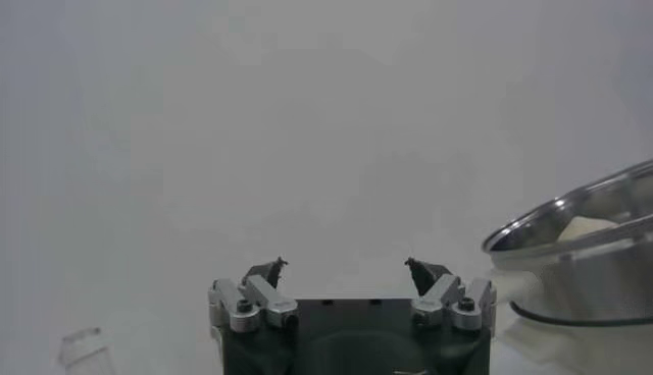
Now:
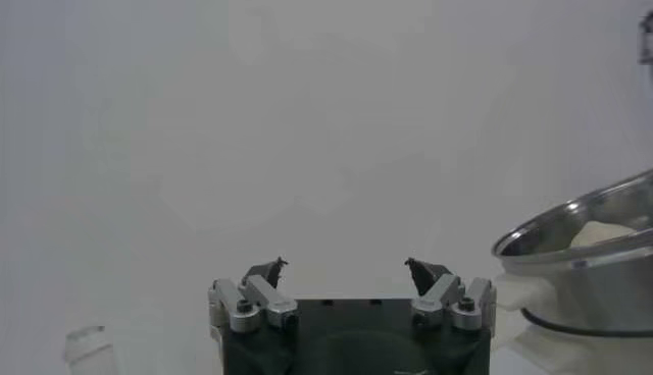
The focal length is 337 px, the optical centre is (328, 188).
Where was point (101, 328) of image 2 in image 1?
[97, 331]
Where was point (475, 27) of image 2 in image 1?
[465, 28]
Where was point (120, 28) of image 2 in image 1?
[113, 30]
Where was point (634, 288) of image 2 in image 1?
[614, 279]
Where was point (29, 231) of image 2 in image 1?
[22, 235]
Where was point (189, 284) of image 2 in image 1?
[185, 285]
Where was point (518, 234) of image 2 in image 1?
[508, 231]
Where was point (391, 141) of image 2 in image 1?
[383, 141]
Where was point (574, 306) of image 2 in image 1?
[560, 298]
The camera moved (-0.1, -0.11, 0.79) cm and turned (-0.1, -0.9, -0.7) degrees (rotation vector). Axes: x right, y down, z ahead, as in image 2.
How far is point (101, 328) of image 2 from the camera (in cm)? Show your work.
Match in image 1: (97, 331)
Lens distortion: small
With the camera's turn undone = (97, 331) rotated by (0.1, 0.9, 0.7) degrees = (103, 326)
Shift in x = 103 - 101 = 2 px, too small to triangulate
Depth ≈ 62.2 cm
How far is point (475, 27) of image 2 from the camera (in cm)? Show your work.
Match in image 1: (465, 28)
Lens distortion: small
With the camera's turn undone = (465, 28) rotated by (0.1, 0.9, 0.7) degrees = (473, 28)
Shift in x = 473 - 475 = -2 px, too small to triangulate
Depth ≈ 68.9 cm
